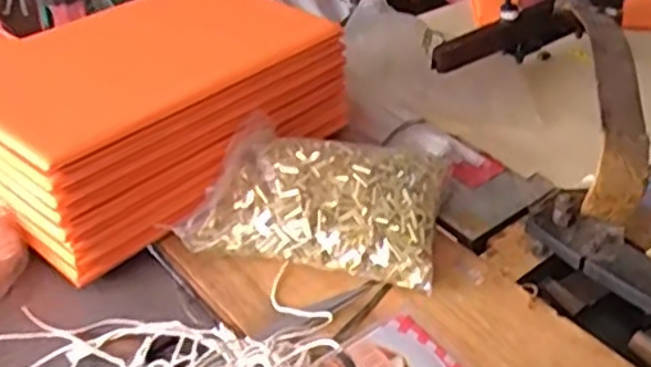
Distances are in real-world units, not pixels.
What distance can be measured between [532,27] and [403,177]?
34.1cm

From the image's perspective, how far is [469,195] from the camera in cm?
77.9

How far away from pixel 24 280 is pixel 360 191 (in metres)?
0.314

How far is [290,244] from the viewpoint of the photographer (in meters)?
0.680

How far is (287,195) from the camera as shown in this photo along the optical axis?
0.686 metres

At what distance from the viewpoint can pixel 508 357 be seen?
59.6 cm

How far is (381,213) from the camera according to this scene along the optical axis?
0.666 m

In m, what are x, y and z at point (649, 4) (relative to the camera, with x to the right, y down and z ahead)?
(0.490, -0.272, 1.034)

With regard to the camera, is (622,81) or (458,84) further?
(458,84)

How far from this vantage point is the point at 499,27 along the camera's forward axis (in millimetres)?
879

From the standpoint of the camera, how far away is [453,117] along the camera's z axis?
87.7 cm

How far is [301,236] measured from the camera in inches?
26.52

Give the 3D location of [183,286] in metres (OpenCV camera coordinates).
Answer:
(-0.127, 0.095, 0.706)

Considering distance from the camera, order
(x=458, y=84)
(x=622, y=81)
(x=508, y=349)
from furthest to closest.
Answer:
1. (x=458, y=84)
2. (x=622, y=81)
3. (x=508, y=349)

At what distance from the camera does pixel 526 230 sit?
0.717 m

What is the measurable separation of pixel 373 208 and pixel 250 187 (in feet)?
0.448

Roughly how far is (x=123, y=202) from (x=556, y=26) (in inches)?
22.83

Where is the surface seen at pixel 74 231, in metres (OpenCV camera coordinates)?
(-0.210, 0.040, 0.666)

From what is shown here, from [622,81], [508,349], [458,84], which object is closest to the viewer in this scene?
[508,349]

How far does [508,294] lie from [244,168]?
0.282 meters

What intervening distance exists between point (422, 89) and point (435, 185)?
7.98 inches

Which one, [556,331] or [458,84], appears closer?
[556,331]

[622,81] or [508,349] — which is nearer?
[508,349]
